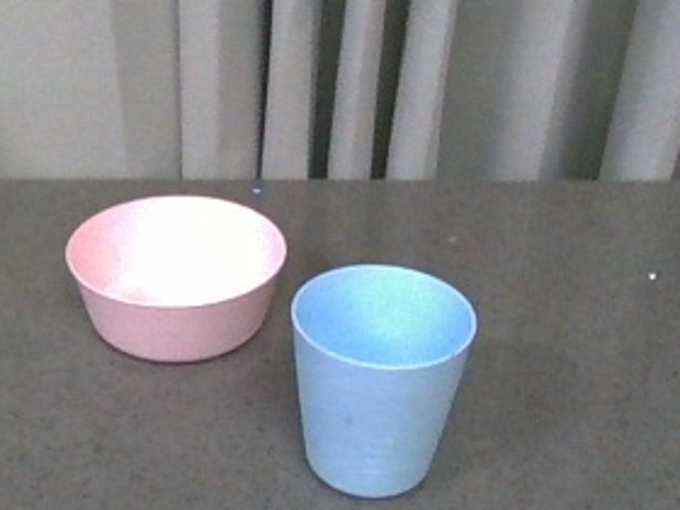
1. Give me the range from the camera to the surface at (x=326, y=399).
Approximately 40.8 centimetres.
2. Say the depth of the surface at (x=389, y=433).
Approximately 41.1 centimetres.
3. What's the distance to the surface at (x=217, y=443) from the camera position?
Approximately 46.0 centimetres.
4. whats closer to the camera the surface at (x=455, y=341) or the surface at (x=455, y=183)
The surface at (x=455, y=341).
5. Camera distance of the surface at (x=348, y=348)?
Approximately 45.6 centimetres.
